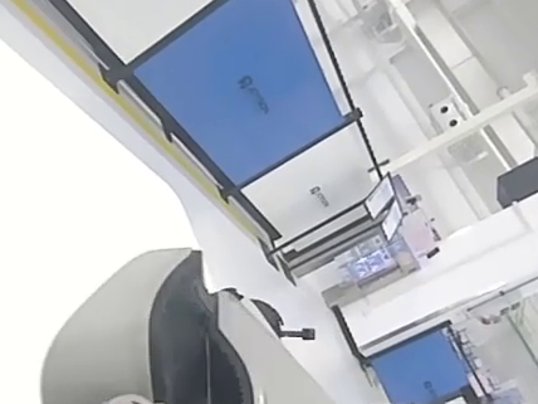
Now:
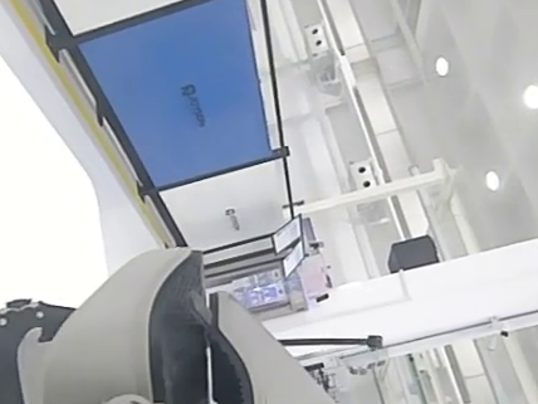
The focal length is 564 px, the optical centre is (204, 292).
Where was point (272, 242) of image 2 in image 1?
[365, 209]
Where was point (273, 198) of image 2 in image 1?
[356, 164]
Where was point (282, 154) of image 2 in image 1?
[354, 117]
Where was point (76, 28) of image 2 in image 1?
[126, 57]
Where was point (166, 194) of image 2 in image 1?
[248, 189]
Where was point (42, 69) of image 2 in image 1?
[105, 104]
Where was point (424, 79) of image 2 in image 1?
out of view
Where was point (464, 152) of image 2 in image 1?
out of view
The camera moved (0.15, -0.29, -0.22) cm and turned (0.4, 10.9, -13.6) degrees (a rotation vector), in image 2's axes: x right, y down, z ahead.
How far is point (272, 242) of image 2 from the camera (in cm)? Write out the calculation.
Match in image 1: (365, 209)
Lens distortion: small
Without the rotation = (365, 209) rotated by (-0.4, -10.9, 13.6) degrees = (268, 242)
Parallax in x = 268 - 272 = -4 px, too small to triangulate
Depth: about 443.9 cm
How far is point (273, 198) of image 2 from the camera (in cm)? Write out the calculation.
Match in image 1: (356, 164)
Lens distortion: small
Without the rotation = (356, 164) rotated by (-0.4, -10.9, 13.6) degrees = (270, 198)
Parallax in x = 270 - 273 = -3 px, too small to triangulate
Depth: about 404.7 cm
